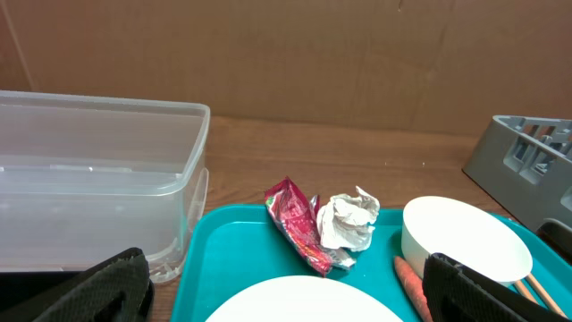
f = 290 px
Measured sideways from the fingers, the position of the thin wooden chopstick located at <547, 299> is 25.6 cm right.
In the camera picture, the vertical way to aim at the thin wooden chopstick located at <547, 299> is down.
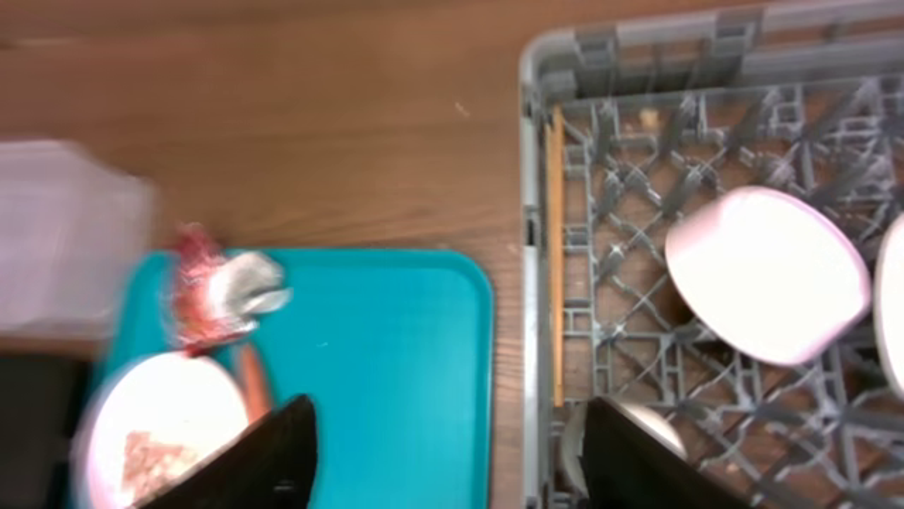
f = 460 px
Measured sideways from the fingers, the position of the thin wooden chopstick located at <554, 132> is 9.2 cm right.
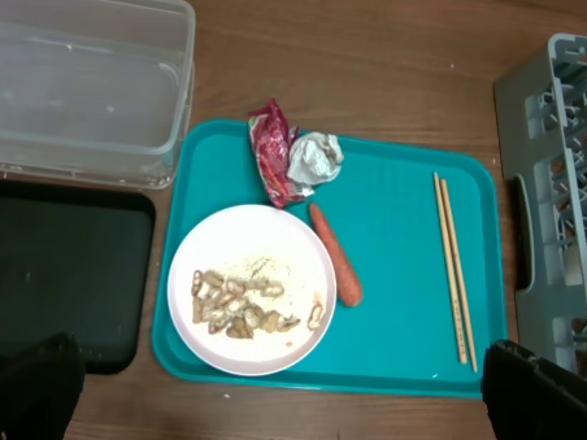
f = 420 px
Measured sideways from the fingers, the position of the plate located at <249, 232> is 4.1 cm left.
